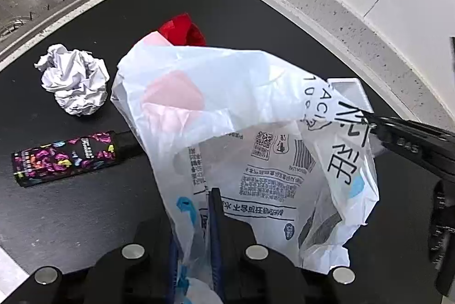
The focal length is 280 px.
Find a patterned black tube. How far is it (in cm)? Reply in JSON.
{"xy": [67, 157], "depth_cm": 18.6}
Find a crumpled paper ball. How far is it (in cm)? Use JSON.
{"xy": [74, 83], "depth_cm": 19.7}
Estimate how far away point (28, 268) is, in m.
0.161
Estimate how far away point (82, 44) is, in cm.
26.5
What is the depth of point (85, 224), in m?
0.190
